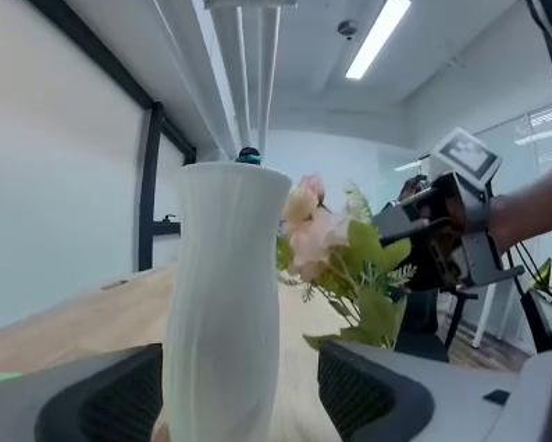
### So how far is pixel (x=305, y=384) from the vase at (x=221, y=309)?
I get 0.24 metres.

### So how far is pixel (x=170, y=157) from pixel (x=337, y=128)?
I get 2.83 metres.

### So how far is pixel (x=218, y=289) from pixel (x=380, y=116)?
I get 4.43 metres.

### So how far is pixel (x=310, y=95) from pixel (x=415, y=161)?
I get 2.21 metres.

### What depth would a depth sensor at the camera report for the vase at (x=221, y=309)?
That's 0.11 metres.

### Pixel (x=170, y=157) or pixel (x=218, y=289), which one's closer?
That's pixel (x=218, y=289).

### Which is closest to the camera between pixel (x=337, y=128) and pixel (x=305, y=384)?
I'd say pixel (x=305, y=384).

